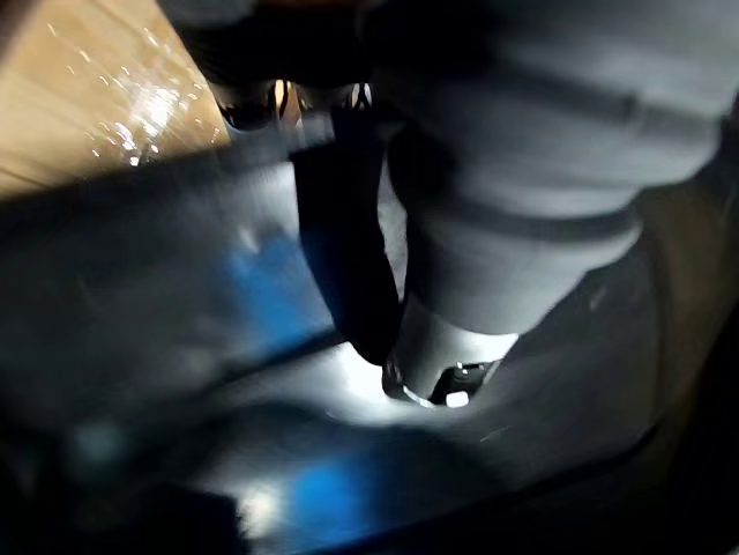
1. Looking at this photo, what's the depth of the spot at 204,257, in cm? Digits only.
13.4
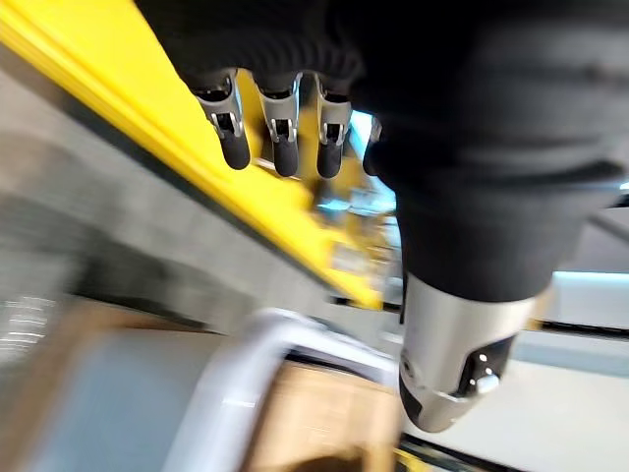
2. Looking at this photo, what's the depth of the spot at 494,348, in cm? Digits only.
9.4
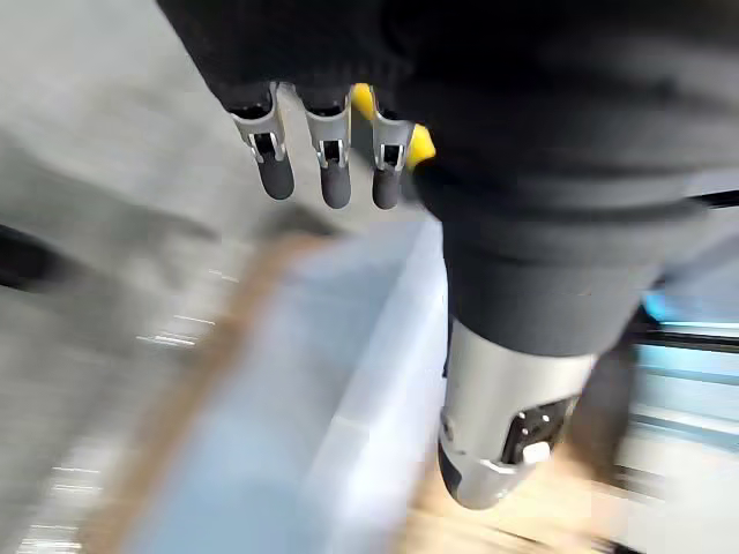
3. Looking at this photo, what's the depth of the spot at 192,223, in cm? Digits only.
50.1
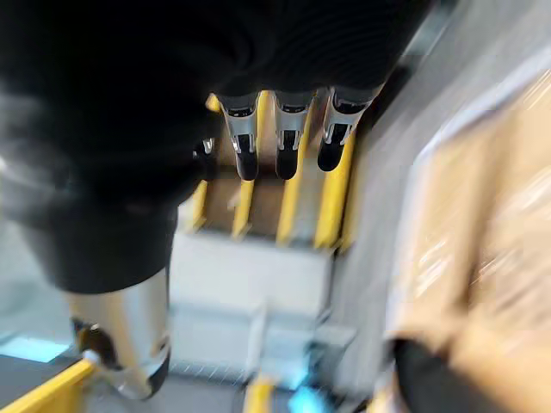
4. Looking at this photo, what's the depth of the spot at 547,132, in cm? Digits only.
21.2
